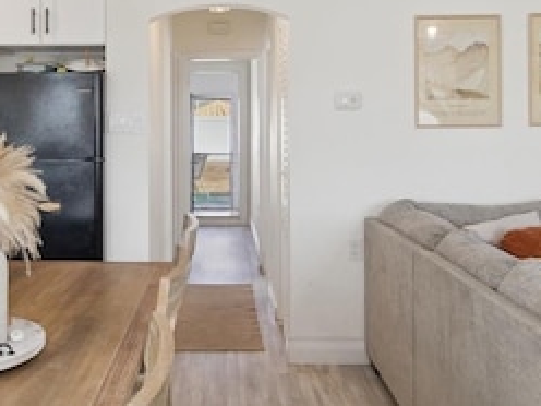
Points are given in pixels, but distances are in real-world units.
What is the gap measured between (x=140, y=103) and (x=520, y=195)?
7.33 ft

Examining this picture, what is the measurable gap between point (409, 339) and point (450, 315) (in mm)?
609

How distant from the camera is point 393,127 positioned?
13.3 feet

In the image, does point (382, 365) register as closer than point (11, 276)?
No

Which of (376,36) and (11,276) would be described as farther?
(376,36)

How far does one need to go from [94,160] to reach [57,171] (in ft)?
0.69

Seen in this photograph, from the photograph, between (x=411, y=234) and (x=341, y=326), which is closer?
(x=411, y=234)

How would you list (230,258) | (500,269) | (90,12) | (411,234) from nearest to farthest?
1. (500,269)
2. (411,234)
3. (90,12)
4. (230,258)

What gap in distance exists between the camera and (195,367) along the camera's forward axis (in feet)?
12.9

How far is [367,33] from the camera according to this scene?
3.98 metres

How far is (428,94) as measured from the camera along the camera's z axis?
405 centimetres

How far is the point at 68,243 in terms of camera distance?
3.78m

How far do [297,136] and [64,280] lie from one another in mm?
1949

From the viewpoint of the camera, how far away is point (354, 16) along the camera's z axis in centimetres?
397

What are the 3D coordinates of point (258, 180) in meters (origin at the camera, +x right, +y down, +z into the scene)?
(-0.14, -0.26, 7.33)

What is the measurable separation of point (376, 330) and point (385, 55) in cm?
153

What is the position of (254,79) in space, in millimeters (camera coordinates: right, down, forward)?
(-194, -1379, 7616)

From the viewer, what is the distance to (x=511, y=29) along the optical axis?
4048mm

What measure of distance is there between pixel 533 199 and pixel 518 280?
216 centimetres

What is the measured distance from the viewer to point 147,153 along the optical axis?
3.94m

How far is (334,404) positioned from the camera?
3521mm

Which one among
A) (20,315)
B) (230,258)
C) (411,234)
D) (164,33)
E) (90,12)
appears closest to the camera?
(20,315)

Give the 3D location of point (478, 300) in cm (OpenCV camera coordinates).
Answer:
(62, 28, 222)
